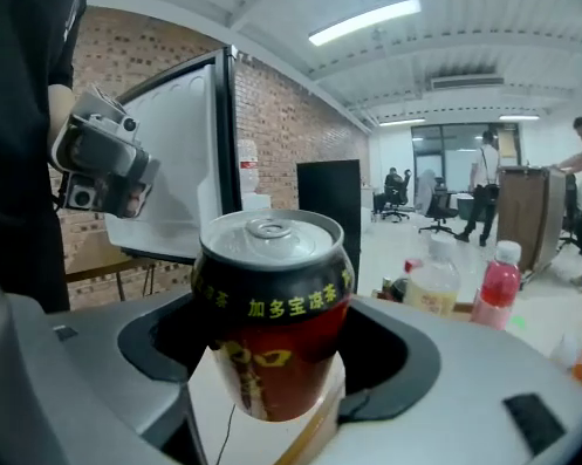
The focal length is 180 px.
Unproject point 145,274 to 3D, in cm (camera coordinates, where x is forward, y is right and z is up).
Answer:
(108.0, -106.4, -35.7)

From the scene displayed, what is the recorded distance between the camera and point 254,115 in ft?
5.437

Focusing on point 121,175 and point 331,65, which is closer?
point 121,175

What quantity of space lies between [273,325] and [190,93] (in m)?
0.438

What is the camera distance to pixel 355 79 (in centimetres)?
257.2

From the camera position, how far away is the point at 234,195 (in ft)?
1.051

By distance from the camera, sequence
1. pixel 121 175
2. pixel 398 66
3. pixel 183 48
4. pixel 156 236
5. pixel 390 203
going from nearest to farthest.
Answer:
1. pixel 121 175
2. pixel 156 236
3. pixel 183 48
4. pixel 398 66
5. pixel 390 203

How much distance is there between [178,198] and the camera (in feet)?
1.105

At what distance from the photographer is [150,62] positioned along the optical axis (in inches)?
28.50

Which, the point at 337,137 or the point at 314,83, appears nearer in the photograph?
the point at 314,83

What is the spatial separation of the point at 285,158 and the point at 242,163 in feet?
3.296

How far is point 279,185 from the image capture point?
2.153 metres

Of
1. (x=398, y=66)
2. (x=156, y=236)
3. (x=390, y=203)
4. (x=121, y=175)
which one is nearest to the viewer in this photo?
(x=121, y=175)

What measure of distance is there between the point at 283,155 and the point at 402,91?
11.646 feet

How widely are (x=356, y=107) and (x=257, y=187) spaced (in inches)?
147.51

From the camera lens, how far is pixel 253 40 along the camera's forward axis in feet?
4.738

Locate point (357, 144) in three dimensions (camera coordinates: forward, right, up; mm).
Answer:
(4462, 1947, 2432)

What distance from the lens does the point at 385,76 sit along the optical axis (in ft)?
7.852

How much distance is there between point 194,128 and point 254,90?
75.35 inches

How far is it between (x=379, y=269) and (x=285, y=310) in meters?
1.980

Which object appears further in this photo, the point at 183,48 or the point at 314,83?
the point at 314,83

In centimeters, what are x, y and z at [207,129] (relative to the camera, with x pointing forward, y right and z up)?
(28.1, -16.1, 19.6)

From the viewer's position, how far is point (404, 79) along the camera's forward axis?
2.379 m
